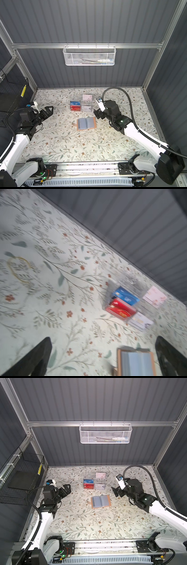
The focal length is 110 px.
Query: Where does the holder at (x=136, y=362) lie vertically with respect to the gripper's line of approach, according to the wrist camera? Give it in centimeters.
Result: I'd say 25 cm down.
Query: My fingers vs the holder at (x=136, y=362): how far apart, left to right? Give it in centimeters.
Result: 10 cm right, roughly.
Query: Measured only along the gripper's pointing direction, how far away from the fingertips is the holder at (x=136, y=362)? Give it in centimeters.
Result: 12 cm from the fingertips.
